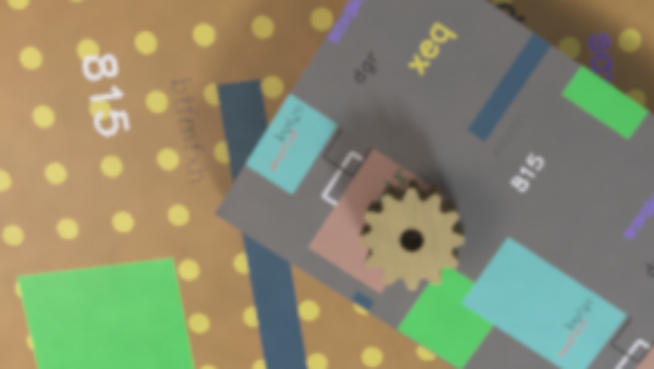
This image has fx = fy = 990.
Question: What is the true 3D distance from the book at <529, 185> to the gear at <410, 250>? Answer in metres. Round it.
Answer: Somewhere around 0.05 m.

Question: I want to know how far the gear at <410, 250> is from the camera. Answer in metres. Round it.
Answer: Its depth is about 0.36 m.

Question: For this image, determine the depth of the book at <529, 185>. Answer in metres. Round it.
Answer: It's about 0.37 m away.

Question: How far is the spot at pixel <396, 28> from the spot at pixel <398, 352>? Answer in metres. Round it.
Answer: Approximately 0.13 m.

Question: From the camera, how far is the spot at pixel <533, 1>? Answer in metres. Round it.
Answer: I'd estimate 0.37 m.

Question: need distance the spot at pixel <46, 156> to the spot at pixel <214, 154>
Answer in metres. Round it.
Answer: About 0.07 m, straight-line.

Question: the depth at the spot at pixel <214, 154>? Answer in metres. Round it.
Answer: 0.40 m or so.

